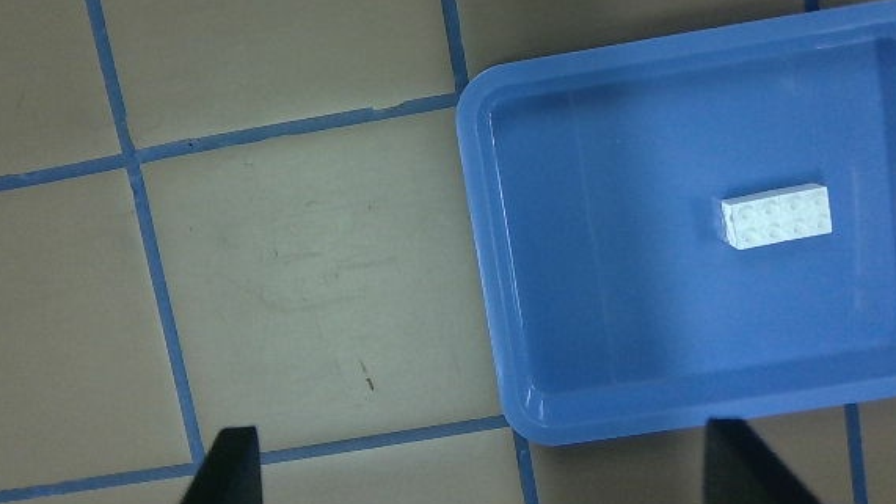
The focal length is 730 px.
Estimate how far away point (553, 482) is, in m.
0.541
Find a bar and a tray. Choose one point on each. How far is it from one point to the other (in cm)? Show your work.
Bar: at (775, 217), depth ≈ 48.8 cm
Tray: at (604, 300), depth ≈ 52.1 cm
Offset across the image ≈ 12.3 cm
Depth offset = 52.1 - 48.8 = 3.3 cm
Total distance = √(offset across the image² + depth offset²) = √(12.3² + 3.3²) = 12.7 cm
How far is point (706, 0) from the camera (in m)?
0.492
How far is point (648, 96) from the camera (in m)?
0.500
